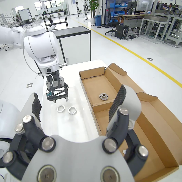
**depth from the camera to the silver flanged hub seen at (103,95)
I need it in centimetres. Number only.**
53.2

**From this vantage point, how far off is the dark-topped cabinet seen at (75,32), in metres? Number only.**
0.882

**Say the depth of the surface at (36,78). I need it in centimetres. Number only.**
174.5

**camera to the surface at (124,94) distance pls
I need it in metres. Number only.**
0.095

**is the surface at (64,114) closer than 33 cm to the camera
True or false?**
False.

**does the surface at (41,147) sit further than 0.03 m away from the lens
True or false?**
True.

